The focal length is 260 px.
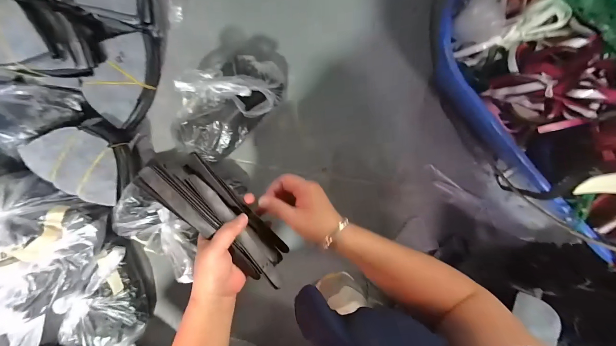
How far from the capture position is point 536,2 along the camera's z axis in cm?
38.9

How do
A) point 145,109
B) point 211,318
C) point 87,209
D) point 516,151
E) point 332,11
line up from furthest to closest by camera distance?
point 332,11, point 145,109, point 87,209, point 516,151, point 211,318

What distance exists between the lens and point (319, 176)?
1.767 feet

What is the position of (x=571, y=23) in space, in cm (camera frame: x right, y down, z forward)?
(38.7, -22.0, 38.2)

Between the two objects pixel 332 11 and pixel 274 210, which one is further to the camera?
pixel 332 11

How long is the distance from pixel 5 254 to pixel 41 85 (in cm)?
27.5

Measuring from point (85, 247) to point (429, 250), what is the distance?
64.0 cm

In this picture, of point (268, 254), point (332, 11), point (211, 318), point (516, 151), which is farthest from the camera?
point (332, 11)

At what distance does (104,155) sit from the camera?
425mm

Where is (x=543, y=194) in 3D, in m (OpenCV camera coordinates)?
(0.381, 0.034, 0.422)

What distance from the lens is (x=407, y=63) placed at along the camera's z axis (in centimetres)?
53.7

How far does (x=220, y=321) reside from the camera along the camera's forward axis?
30.6cm

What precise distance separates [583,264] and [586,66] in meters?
0.42

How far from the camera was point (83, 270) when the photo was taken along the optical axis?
1.452 feet

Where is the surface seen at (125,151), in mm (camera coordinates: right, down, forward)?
(-317, -37, 452)

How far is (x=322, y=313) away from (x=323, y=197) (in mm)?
143

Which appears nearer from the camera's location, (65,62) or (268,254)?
(268,254)

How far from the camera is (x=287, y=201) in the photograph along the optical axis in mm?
346

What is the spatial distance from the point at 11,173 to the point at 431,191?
2.509ft

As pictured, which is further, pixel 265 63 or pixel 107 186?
pixel 265 63

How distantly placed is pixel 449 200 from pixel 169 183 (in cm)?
53.1

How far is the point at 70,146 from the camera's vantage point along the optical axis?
1.360ft

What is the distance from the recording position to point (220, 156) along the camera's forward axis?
502mm
